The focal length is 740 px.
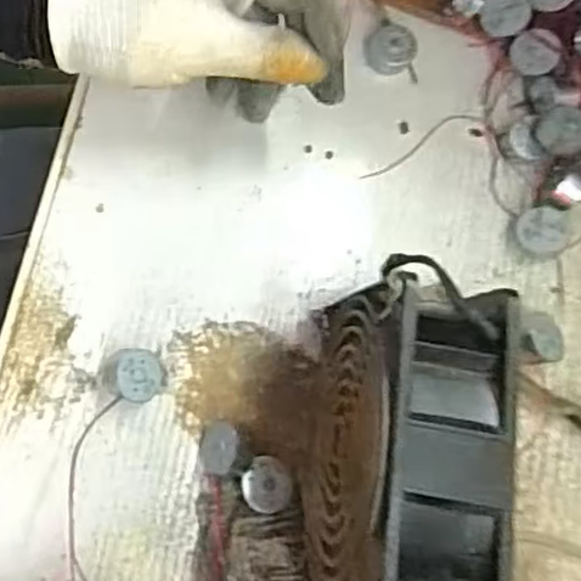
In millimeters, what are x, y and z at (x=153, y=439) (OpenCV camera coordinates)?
(-66, 69, 360)

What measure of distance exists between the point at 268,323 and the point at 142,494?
10.0 centimetres

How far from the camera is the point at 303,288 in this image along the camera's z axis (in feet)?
1.26

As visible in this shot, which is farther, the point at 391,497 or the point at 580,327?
the point at 580,327

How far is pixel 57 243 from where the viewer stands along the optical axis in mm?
359

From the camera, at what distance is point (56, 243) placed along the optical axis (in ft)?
1.18

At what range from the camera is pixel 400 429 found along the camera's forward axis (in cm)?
26.5

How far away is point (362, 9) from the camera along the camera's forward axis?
411mm

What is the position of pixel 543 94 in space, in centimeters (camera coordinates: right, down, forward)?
(12.8, -10.4, 40.6)

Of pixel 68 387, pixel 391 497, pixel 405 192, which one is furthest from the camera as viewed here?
pixel 405 192

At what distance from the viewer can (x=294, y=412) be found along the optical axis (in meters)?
0.38

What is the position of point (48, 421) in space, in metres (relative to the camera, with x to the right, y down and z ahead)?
(-0.116, 0.062, 0.350)

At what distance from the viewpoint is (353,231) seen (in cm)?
39.4

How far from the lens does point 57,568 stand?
0.34 m

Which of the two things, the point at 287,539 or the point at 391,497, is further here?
the point at 287,539

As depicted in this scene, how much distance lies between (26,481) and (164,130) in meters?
0.18

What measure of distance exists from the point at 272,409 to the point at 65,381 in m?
0.10

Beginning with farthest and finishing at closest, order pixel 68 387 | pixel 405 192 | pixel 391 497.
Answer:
pixel 405 192 → pixel 68 387 → pixel 391 497

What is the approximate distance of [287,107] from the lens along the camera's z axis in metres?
0.39

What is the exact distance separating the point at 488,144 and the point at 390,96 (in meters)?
0.06

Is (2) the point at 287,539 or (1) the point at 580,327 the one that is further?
(1) the point at 580,327

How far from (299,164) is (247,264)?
60 millimetres

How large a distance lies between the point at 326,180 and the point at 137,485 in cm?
17.8
